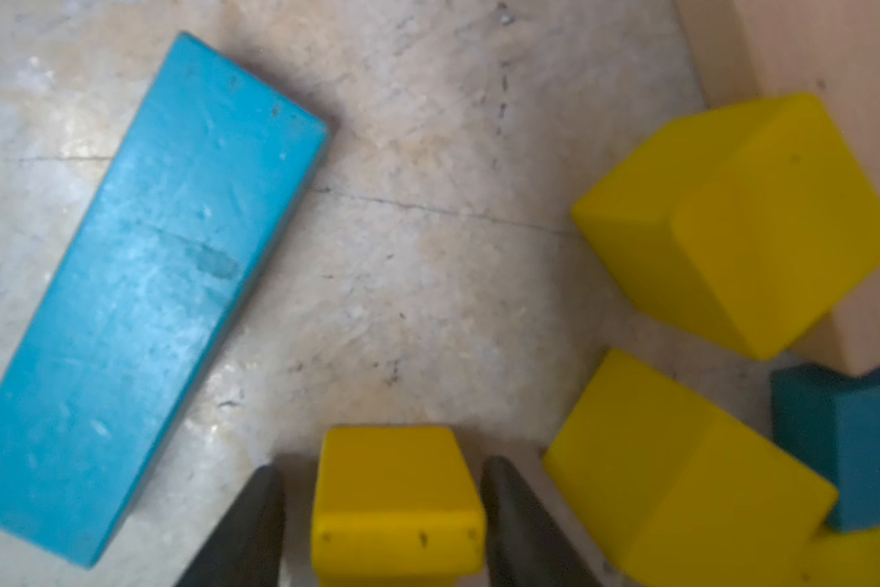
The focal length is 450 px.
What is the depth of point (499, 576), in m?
0.08
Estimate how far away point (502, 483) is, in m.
0.08
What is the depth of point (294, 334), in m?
0.10
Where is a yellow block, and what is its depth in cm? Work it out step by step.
Location: (702, 509)
Edges: (627, 574), (731, 417)
Apparent span = sqrt((731 - 627)^2 + (574 - 417)^2) = 188 px
Actual span: about 3.1 cm
Distance = focal length * actual span / apparent span = 450 * 3.1 / 188 = 7.4 cm
